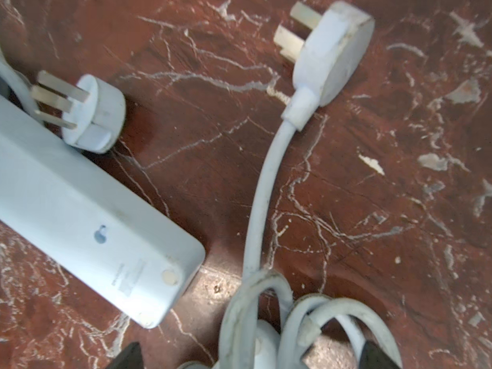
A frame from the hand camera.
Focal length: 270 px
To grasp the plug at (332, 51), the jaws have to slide right.
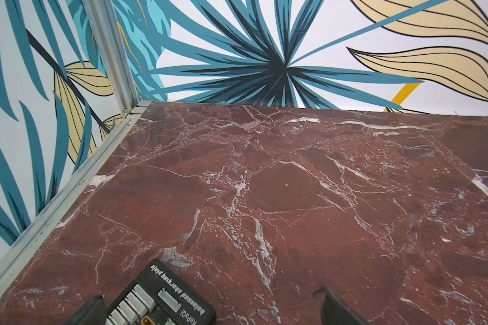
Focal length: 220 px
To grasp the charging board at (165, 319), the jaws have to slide left.
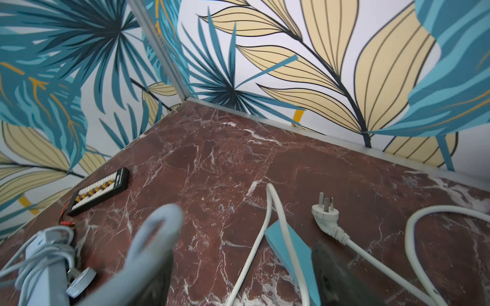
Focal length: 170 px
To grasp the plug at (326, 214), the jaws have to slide right.
